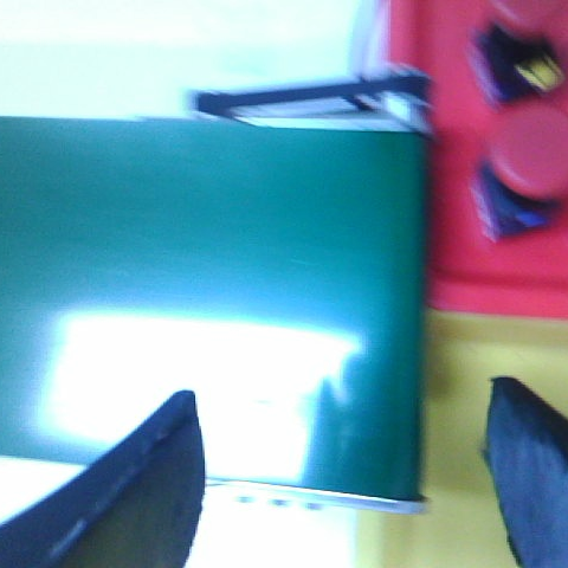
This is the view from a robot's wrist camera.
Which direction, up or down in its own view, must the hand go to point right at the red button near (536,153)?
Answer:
Up.
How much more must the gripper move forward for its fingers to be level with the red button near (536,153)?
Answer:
5.5 in.
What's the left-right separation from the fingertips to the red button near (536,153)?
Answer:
3.0 in right.
